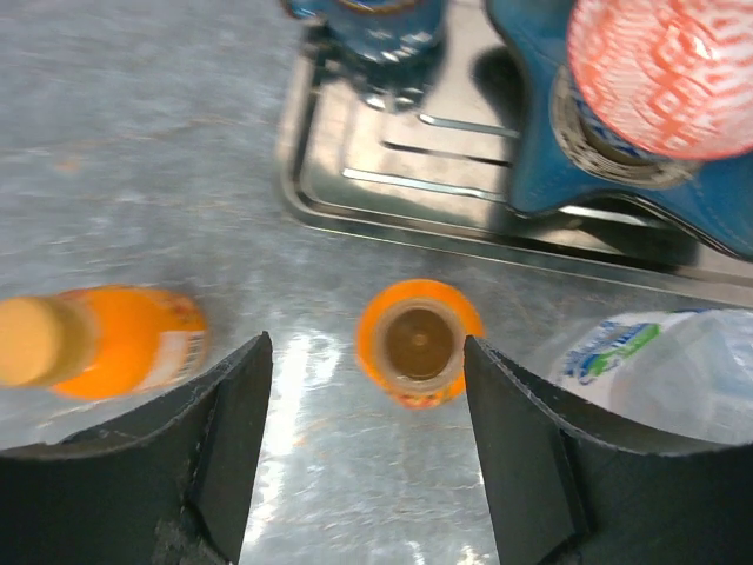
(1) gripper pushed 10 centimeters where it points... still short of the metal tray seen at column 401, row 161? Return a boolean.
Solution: True
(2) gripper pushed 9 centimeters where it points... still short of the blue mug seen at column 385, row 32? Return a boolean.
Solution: True
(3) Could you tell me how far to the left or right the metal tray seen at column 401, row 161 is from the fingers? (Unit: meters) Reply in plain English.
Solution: Laterally, the metal tray seen at column 401, row 161 lies away from the gripper tips by 0.021 meters to the right.
